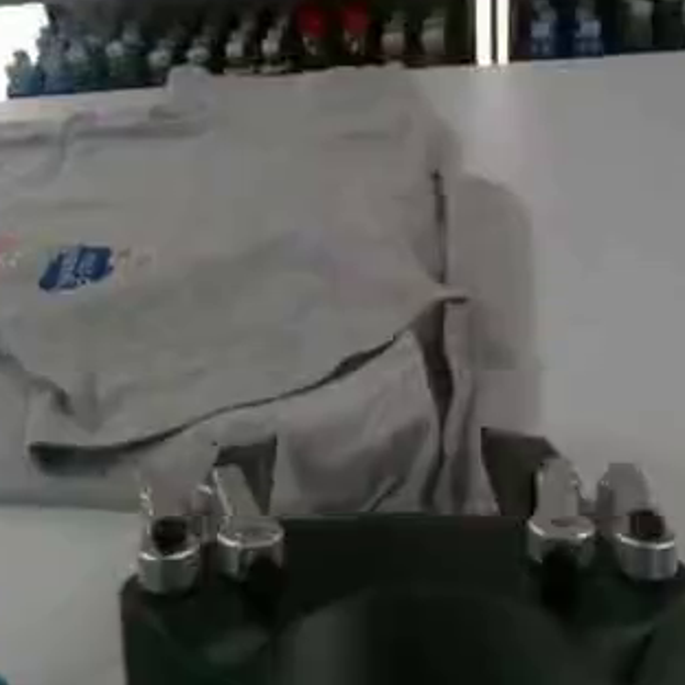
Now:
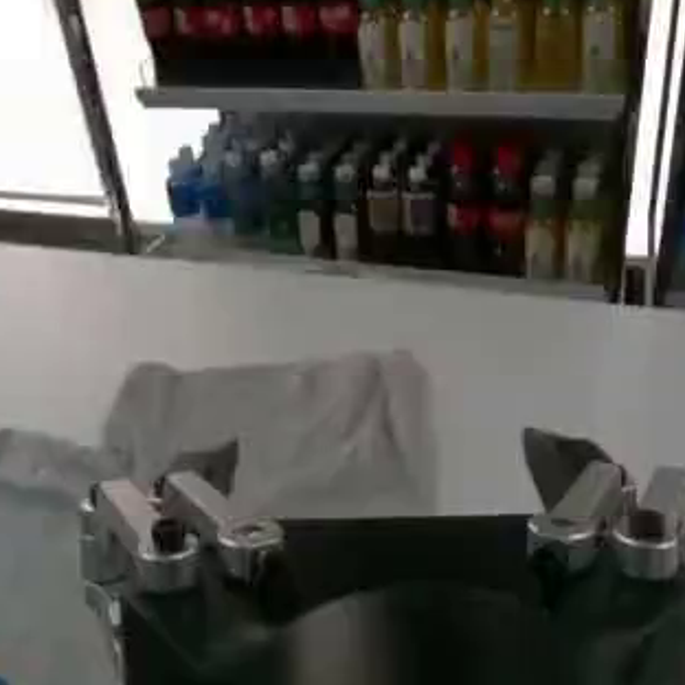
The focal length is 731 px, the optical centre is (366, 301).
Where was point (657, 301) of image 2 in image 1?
hidden
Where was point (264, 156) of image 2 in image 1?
[110, 48]
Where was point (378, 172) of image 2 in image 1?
[231, 48]
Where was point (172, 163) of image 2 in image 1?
[9, 69]
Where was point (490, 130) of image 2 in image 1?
out of view
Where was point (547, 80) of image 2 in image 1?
out of view
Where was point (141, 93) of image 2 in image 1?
out of view
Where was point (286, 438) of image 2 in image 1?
[227, 190]
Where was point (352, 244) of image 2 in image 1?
hidden
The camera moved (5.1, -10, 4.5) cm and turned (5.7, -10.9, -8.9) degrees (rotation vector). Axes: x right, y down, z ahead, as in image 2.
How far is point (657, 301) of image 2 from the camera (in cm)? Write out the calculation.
In image 1: hidden, so can't triangulate
Depth by eye: about 115.3 cm
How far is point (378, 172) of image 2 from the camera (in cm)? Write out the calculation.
In image 1: (231, 48)
Lens distortion: small
Corrected for the turn = (231, 48) rotated by (-5.7, 10.9, 8.9) degrees = (406, 123)
Disparity in y = 123 - 172 = -49 px
Pixels from centre = 123 - 301 = -178 px
Depth = (focal length * move down - pixels from centre * move ahead) / disparity = (731 * (-10) - (-178) * 4.5) / (-49) = (-7310 - (-801)) / (-49) = -6509 / (-49) = 132.8 cm
